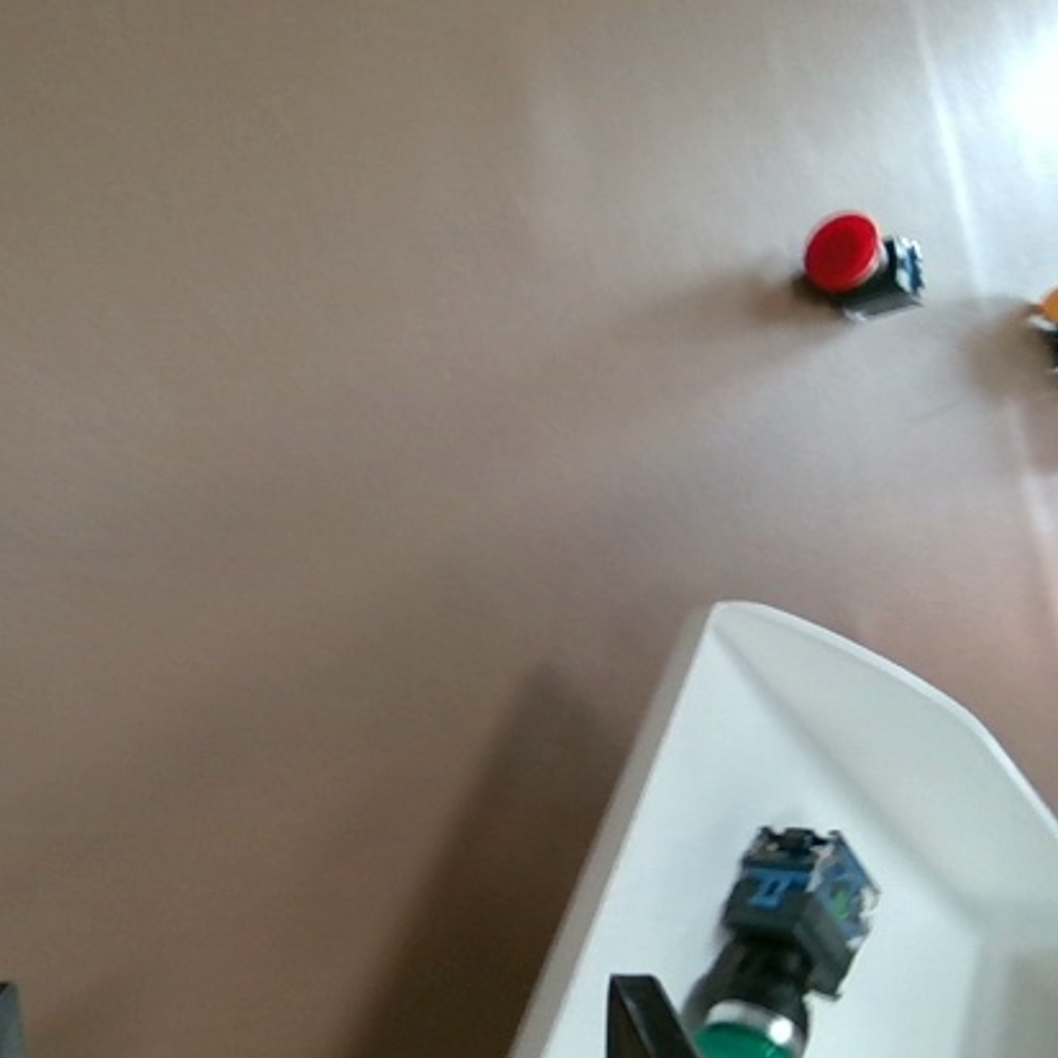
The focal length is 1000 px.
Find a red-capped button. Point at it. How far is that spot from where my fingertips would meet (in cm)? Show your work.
Where the fingertips would meet: at (319, 1001), depth ≈ 16.4 cm
Red-capped button: at (844, 249), depth ≈ 50.8 cm
Ahead = object depth − fingertip depth = 50.8 − 16.4 = 34.4 cm
Right of the fingertips ≈ 24.8 cm
Down from the fingertips ≈ -25.6 cm
Straight-line distance = √(ahead² + right² + down²) = √(34.4² + 24.8² + (-25.6)²) = 49.5 cm
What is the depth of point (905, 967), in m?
0.38
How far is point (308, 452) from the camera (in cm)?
33.1
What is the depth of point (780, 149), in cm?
53.4
